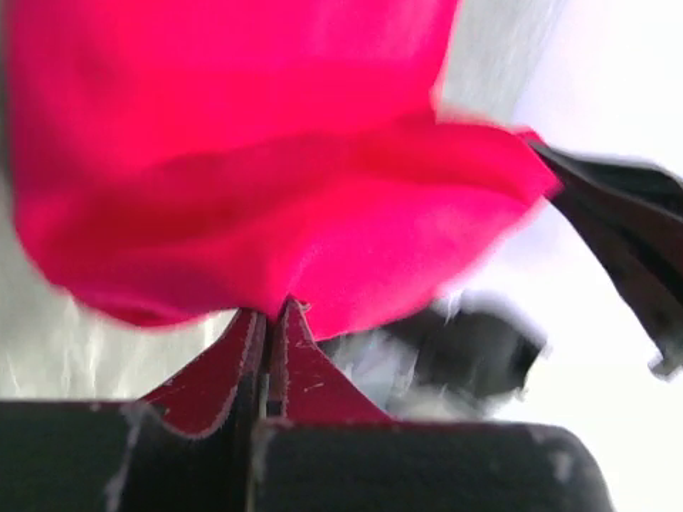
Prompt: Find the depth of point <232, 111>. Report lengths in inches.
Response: 8.1 in

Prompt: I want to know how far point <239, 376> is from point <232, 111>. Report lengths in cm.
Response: 14.1 cm

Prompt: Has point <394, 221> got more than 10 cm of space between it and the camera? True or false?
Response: True

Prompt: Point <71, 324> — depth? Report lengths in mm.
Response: 218 mm

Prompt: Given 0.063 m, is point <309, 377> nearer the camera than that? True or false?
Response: False

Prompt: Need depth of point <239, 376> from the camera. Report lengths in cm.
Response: 9.0 cm

